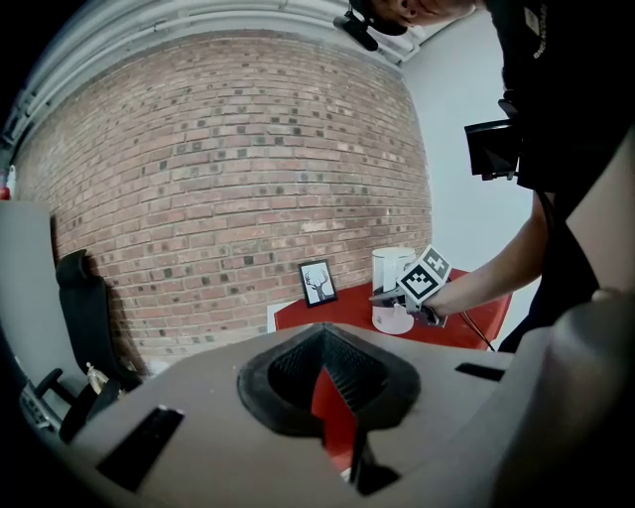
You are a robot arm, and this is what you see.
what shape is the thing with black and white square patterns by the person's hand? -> it's a cube.
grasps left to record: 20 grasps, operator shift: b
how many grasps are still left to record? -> 20 grasps
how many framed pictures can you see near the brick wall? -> there's just one framed picture.
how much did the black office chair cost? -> there's no way to tell the chair's price from the photo.
Depth reading at pixel <321, 342>? In centimeters, please. No need to be exact. Answer in a sentence. -> Its depth is about 10 cm.
What's the depth of the spot seen at <388, 274> in this frame? In centimeters, please. No need to be exact. Answer in a sentence. -> The depth is 35 cm.
Is pixel <394, 324> or pixel <275, 275> the nearer one? Answer in a sentence. -> The closer one is pixel <394, 324>.
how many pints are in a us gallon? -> 8 pints
In this image, which is closer: pixel <295, 289> or pixel <382, 296>? Tell me briefly. -> Closer: pixel <382, 296>
